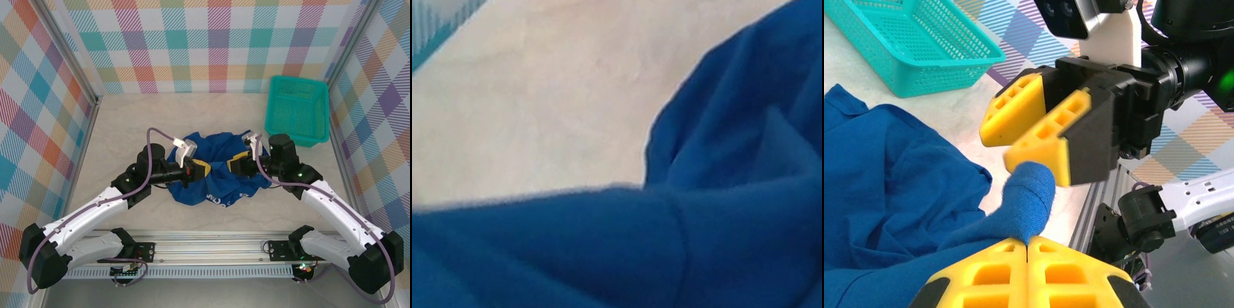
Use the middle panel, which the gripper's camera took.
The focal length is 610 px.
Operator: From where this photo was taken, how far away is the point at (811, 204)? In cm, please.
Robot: The camera is 27.0 cm from the point at (811, 204).
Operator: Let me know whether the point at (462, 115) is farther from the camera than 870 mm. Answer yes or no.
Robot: No
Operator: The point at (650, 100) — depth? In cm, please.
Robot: It's about 46.6 cm away.
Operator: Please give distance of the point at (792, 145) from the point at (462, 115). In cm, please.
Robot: Roughly 36.8 cm in a straight line.
